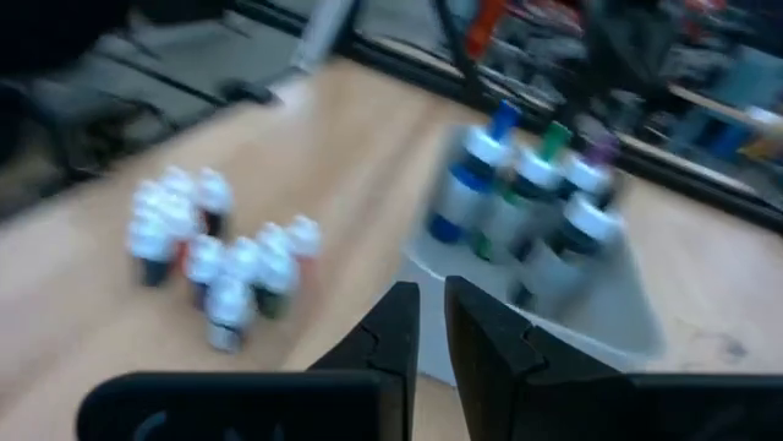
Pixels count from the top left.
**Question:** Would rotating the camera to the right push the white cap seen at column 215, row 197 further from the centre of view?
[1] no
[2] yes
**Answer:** [2] yes

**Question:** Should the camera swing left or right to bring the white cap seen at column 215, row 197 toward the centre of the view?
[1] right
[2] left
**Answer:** [2] left

